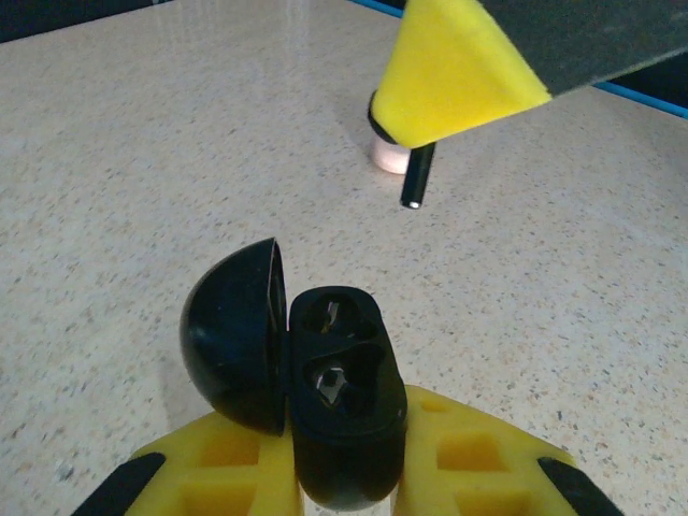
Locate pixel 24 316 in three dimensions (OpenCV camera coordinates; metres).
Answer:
(-0.179, 0.033, 0.231)

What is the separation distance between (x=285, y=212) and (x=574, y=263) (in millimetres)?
219

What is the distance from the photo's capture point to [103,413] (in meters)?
0.202

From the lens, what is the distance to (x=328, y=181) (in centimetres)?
34.3

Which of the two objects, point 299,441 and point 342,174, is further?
point 342,174

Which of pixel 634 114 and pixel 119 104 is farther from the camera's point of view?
pixel 634 114

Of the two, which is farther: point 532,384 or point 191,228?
point 191,228

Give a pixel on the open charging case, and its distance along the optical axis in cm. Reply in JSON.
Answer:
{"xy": [338, 366], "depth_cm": 8.0}

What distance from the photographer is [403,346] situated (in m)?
0.247

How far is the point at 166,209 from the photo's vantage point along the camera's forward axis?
30.1 centimetres

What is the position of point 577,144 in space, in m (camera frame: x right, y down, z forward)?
(0.243, -0.117, 0.431)

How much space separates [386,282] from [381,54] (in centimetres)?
37.1

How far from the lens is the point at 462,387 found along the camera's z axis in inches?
9.17

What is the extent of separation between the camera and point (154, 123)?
0.370 metres

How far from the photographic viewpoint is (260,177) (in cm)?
33.5

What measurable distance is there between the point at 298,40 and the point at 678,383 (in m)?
0.518

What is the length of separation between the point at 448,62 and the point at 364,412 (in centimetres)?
6.8

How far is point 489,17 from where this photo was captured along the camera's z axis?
0.244ft
